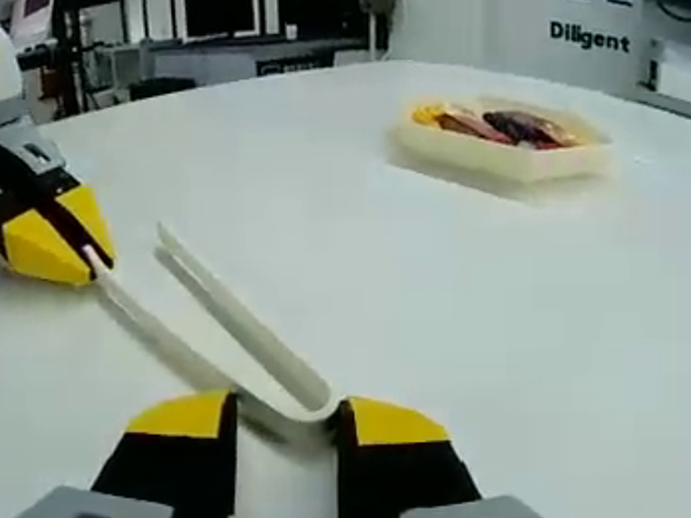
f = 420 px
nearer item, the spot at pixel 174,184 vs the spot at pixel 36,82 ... spot at pixel 174,184
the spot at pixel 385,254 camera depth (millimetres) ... 223
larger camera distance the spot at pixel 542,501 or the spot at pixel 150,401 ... spot at pixel 150,401
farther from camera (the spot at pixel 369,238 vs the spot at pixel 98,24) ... spot at pixel 98,24
